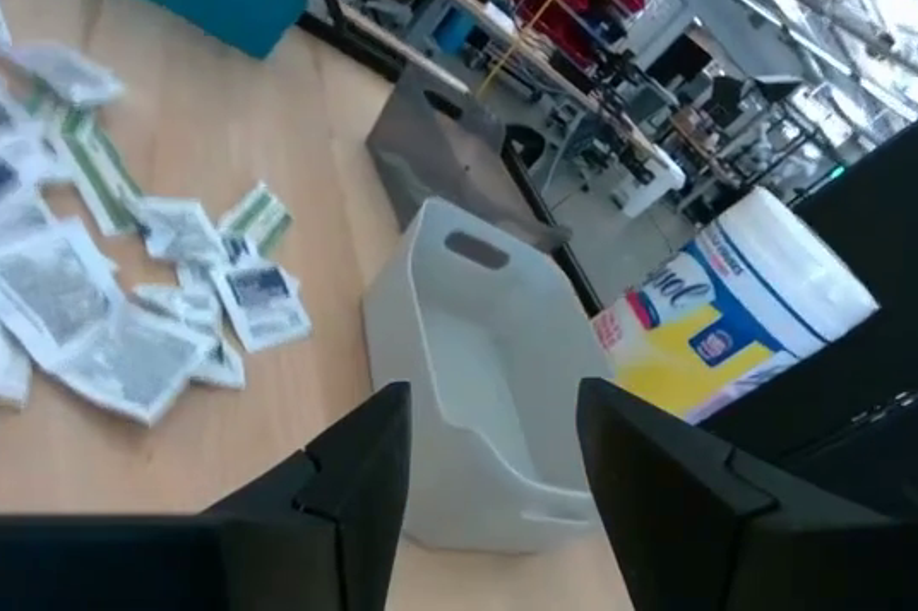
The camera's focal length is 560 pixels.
1. Advance the TCP 20 in along its approach direction: would it remain short of the small white packet at column 84, row 83? Answer yes or no.
no
2. In the gripper's own coordinates, how far up or down is the small white packet at column 84, row 83 from its approach axis?
2.6 in up
3. Side of the small white packet at column 84, row 83 with respect to the end effector: left or right?
left
